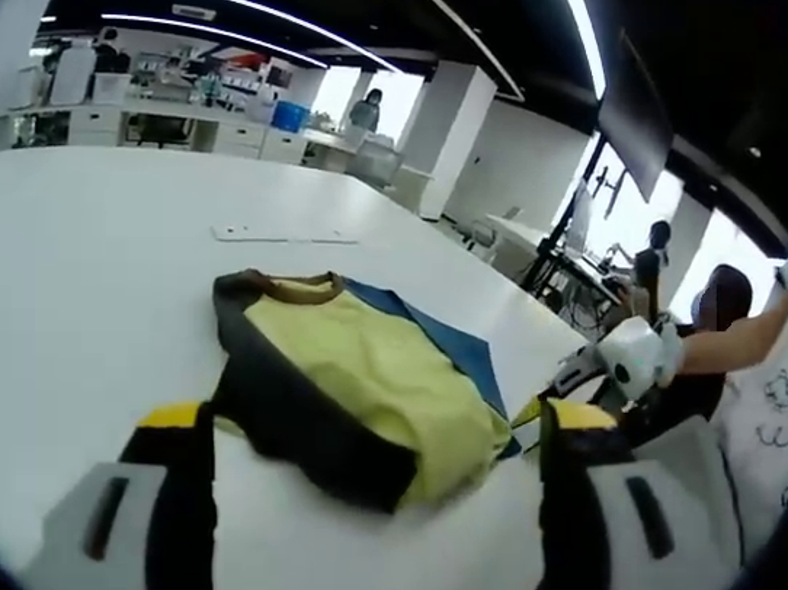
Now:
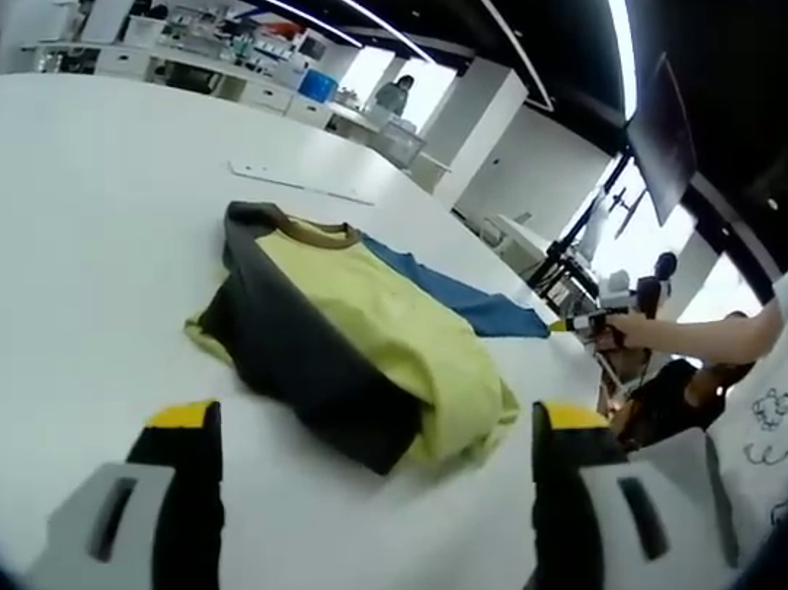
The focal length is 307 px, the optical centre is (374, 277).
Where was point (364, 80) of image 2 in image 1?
[334, 100]
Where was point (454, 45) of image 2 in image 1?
[417, 52]
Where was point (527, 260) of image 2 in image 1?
[521, 258]
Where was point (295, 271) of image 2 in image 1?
[285, 338]
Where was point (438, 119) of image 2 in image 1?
[413, 129]
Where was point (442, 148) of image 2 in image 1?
[422, 157]
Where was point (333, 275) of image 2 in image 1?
[323, 332]
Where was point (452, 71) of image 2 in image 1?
[420, 78]
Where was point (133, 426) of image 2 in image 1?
hidden
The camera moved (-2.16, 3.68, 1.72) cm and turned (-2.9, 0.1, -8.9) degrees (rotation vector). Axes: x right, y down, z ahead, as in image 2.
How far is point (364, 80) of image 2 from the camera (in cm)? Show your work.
Same point in image 1: (334, 100)
Lens distortion: too large to triangulate
Depth ≈ 596.3 cm
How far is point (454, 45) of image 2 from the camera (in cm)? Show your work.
Same point in image 1: (417, 52)
Lens distortion: too large to triangulate
Depth ≈ 395.8 cm
